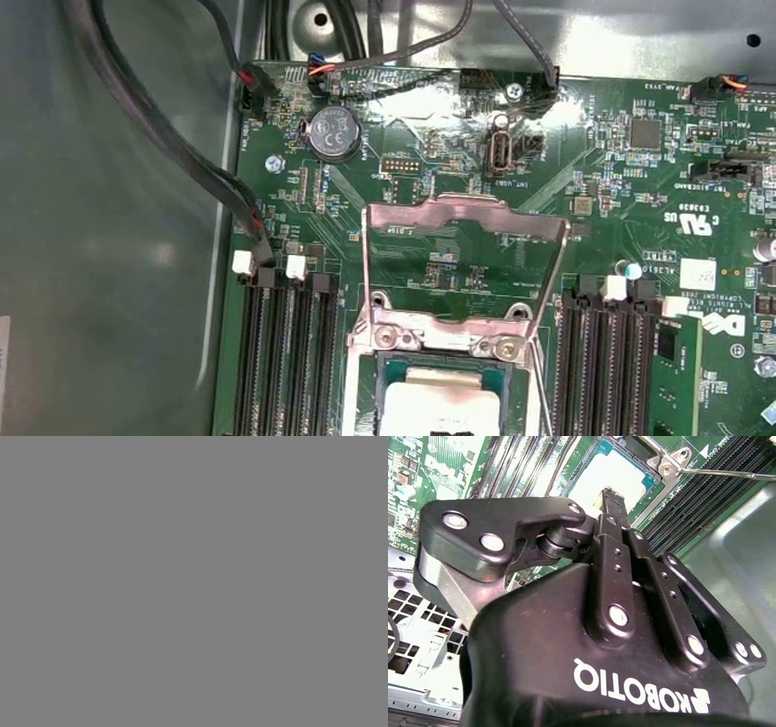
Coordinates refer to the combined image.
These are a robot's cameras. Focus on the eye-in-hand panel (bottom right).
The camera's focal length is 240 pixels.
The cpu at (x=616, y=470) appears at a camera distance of 0.15 m.
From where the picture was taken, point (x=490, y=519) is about 0.08 m away.
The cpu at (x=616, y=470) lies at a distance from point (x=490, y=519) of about 0.11 m.
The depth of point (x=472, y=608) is 0.06 m.
